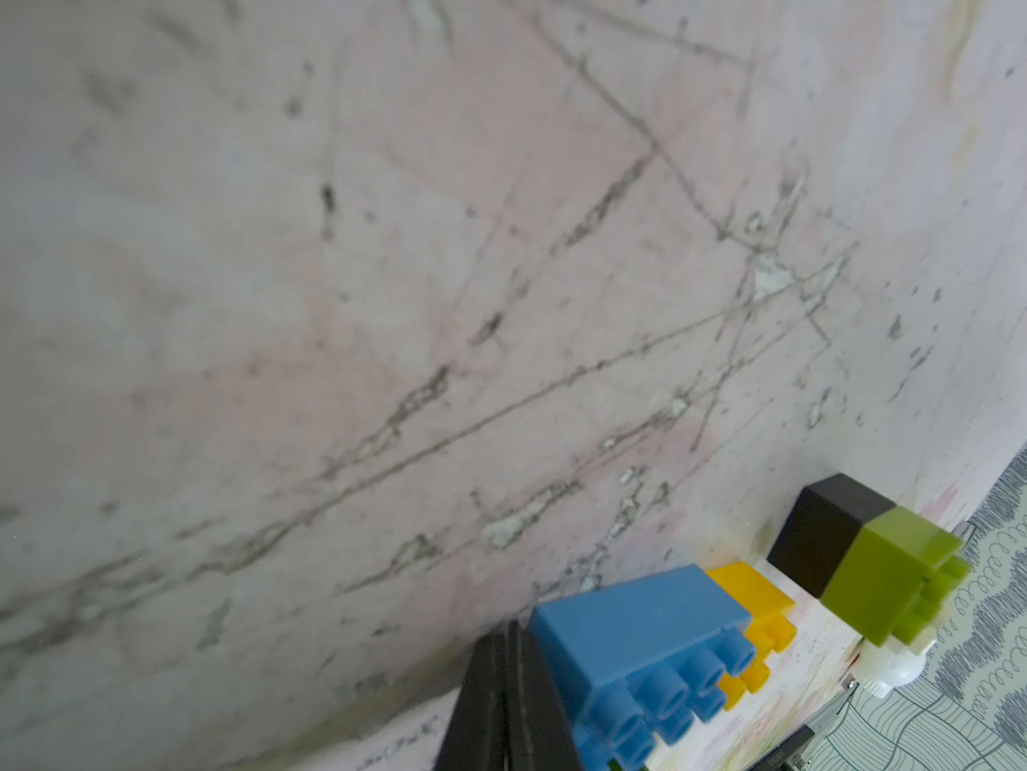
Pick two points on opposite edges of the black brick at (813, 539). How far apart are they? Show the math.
Physical span ~ 4.1 cm
Opposite edges: (784, 574), (861, 483)
Apparent span = sqrt((861 - 784)**2 + (574 - 483)**2) = 119 px
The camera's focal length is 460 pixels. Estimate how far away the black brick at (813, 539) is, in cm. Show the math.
Depth = focal length * physical span / apparent span = 460 * 4.1 / 119 = 15.8 cm
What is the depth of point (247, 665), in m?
0.06
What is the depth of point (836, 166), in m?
0.09
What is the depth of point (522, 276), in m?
0.06
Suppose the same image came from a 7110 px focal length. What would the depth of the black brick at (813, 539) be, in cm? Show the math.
Depth = focal length * physical span / apparent span = 7110 * 4.1 / 119 = 245.0 cm
